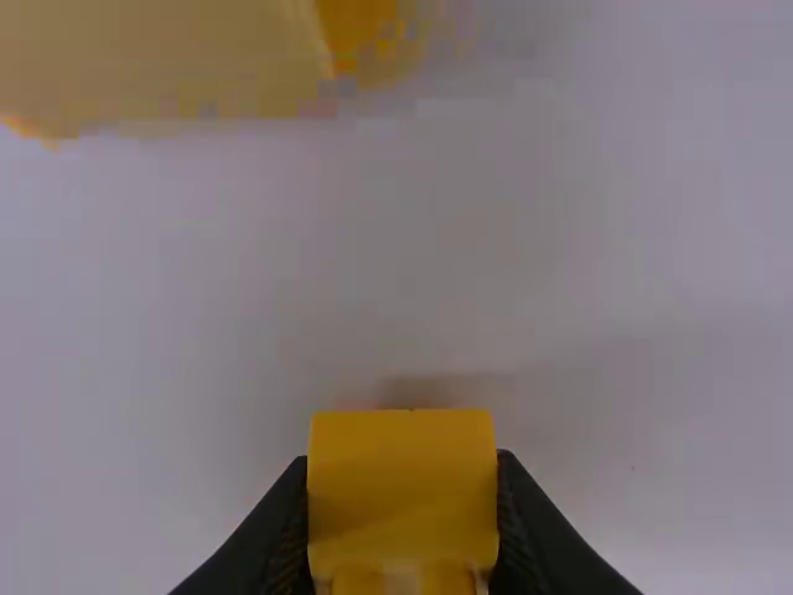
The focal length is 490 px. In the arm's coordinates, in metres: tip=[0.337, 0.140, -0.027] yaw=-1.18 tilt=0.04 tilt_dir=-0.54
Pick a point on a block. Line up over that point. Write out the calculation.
Block: pixel (404, 496)
Spot straight below the gripper: (401, 481)
Error right in the picture: about 0.001 m
Error up in the picture: about 0.009 m (measured parallel to the ground, though from here the point appears below the landing spot)
Picture right, in the arm's axes = (cos(yaw), sin(yaw)) = (cos(-1.18), sin(-1.18)) = (0.381, -0.925)
Picture up, in the arm's axes = (-sin(yaw), cos(yaw)) = (0.925, 0.381)
Move = error right * picture right + error up * picture up = 0.001 * (0.381, -0.925) + 0.009 * (0.925, 0.381) = (0.009, 0.003) m
Goal = tip + move = (0.337, 0.140) + (0.009, 0.003) = (0.346, 0.143) m
Length of the move = sqrt(0.009^2 + 0.003^2) = 0.009 m
Lined up before moving (within 0.02 m)? 0.009 < 0.02, so yes
